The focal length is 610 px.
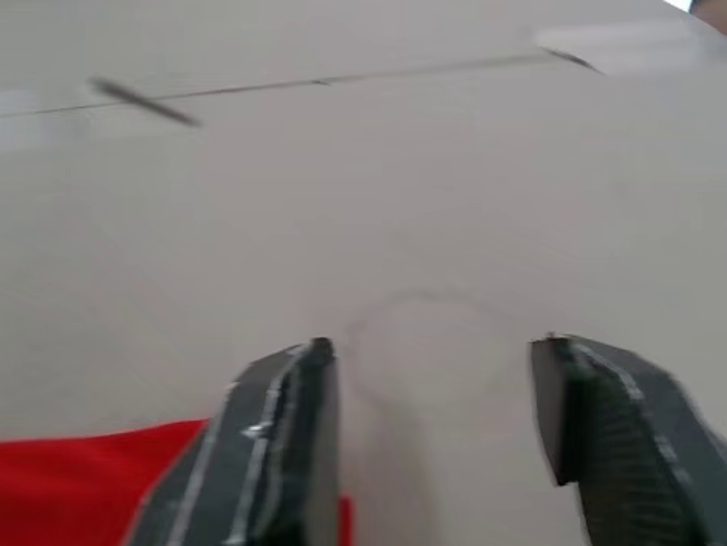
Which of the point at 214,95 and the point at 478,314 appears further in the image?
the point at 214,95

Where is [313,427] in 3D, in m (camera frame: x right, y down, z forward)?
(-0.006, 0.018, 0.070)

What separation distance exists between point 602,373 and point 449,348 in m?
0.072

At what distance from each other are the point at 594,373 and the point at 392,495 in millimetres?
55

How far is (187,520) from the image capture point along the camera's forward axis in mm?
59

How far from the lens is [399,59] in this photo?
28.0 centimetres

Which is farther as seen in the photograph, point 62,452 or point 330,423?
point 62,452

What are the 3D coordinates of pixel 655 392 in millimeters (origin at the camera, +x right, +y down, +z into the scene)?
(35, 14, 70)

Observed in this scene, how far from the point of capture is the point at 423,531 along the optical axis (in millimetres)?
109

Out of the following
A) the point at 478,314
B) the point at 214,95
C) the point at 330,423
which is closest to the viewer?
the point at 330,423

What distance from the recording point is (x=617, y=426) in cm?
7.2

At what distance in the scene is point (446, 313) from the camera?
15.8cm

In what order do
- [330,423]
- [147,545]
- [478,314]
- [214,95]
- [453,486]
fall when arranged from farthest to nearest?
[214,95]
[478,314]
[453,486]
[330,423]
[147,545]

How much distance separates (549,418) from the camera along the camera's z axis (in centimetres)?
8.9

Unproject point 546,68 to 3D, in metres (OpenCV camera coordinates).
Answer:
(0.082, -0.091, 0.270)

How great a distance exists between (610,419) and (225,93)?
8.89 inches

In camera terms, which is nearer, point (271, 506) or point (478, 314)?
point (271, 506)

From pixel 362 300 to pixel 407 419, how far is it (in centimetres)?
4.1

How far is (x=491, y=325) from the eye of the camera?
0.154 meters

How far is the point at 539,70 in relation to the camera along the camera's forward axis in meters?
0.269

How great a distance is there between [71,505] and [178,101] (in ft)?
0.608

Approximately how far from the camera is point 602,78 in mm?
263

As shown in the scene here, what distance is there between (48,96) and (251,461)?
25.3 centimetres
